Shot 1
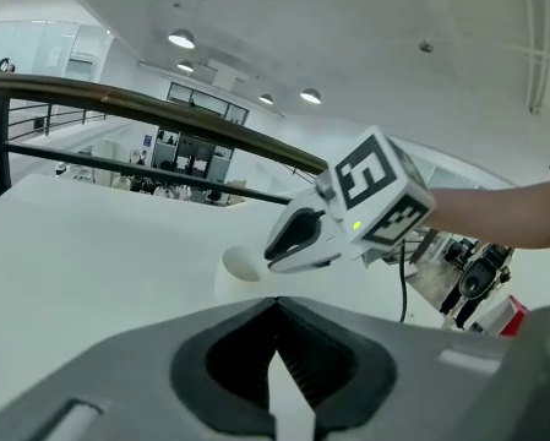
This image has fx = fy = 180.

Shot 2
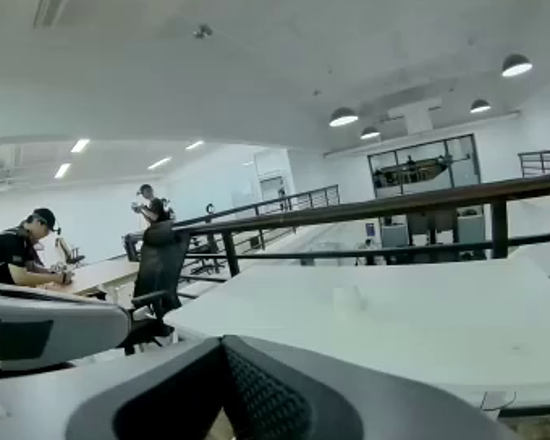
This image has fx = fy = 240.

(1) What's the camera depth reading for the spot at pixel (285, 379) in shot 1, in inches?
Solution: 8.3
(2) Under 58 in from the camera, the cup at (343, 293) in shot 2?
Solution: Yes.
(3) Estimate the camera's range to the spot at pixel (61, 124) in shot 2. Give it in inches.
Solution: 71.1
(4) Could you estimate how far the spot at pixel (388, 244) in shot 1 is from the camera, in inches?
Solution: 6.2
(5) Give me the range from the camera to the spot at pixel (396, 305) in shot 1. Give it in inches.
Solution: 18.3
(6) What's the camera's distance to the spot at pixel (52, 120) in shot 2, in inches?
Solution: 67.6
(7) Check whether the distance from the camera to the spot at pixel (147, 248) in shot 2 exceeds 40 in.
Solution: Yes.
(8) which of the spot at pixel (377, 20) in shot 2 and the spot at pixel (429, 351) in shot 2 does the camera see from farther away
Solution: spot at pixel (377, 20) in shot 2
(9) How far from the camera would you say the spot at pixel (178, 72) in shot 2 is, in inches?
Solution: 109.7
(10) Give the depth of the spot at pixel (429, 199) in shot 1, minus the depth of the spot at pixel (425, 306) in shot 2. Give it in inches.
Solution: -19.6
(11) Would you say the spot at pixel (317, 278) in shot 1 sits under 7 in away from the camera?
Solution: No.
